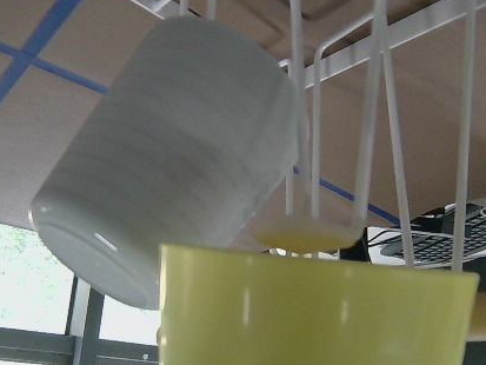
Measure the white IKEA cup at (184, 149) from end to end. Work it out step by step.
Real size ≈ 9.7 cm
Endpoints: (89, 282), (259, 45)
Size in pixels = √((259 - 89)² + (282 - 45)²) = 292 px
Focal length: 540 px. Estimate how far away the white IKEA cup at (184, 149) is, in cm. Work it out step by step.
Depth = focal length × real size / size in pixels = 540 × 9.7 / 292 = 17.9 cm
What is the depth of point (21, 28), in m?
0.31
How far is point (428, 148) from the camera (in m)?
0.43
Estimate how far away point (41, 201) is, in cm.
16.5
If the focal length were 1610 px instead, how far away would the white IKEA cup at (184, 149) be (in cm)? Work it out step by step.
Depth = focal length × real size / size in pixels = 1610 × 9.7 / 292 = 53.5 cm
